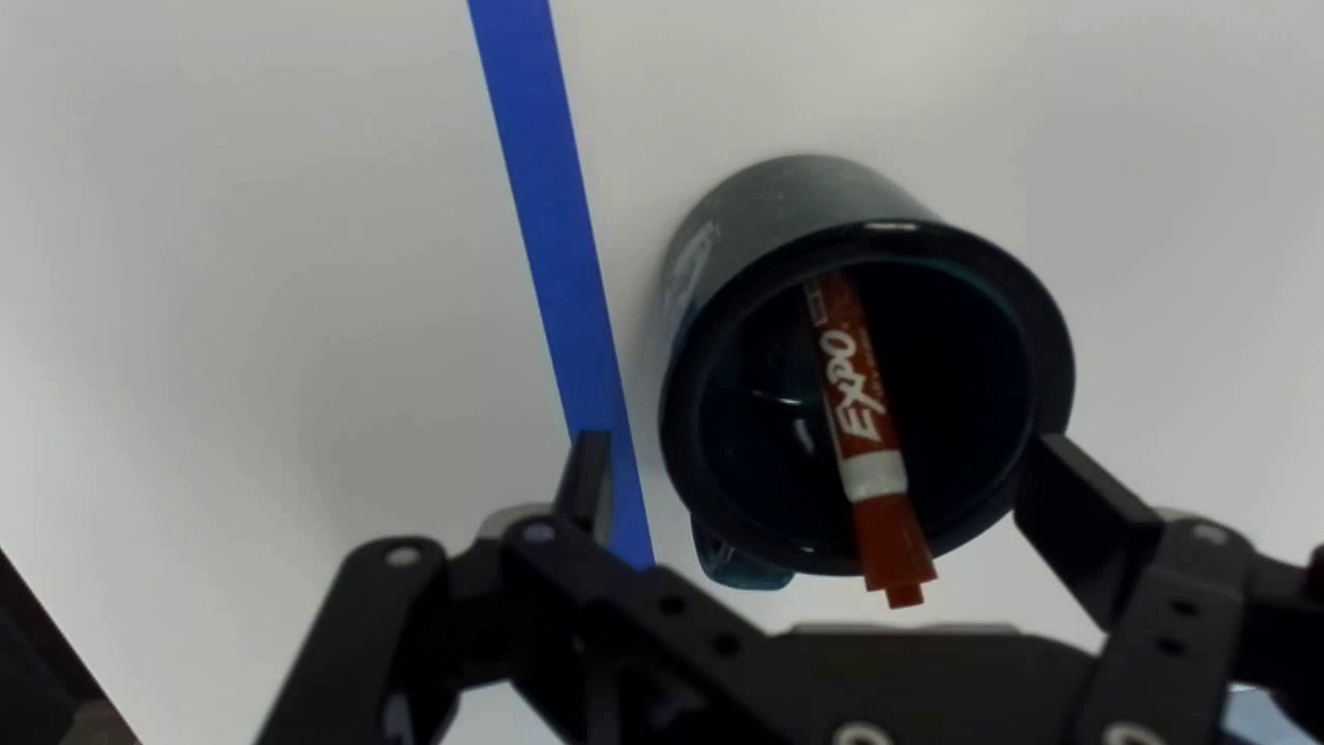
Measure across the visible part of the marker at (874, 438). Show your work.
True size ≈ 1.7 cm
Opposite edges: (834, 449), (897, 432)
Apparent size = √((897 - 834)² + (449 - 432)²) = 65 px
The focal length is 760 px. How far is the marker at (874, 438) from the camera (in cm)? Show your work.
Depth = focal length × true size / apparent size = 760 × 1.7 / 65 = 19.9 cm
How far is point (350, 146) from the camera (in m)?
0.242
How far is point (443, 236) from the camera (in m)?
0.256
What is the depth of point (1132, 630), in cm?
8.7
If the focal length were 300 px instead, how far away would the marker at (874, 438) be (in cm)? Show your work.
Depth = focal length × true size / apparent size = 300 × 1.7 / 65 = 7.8 cm
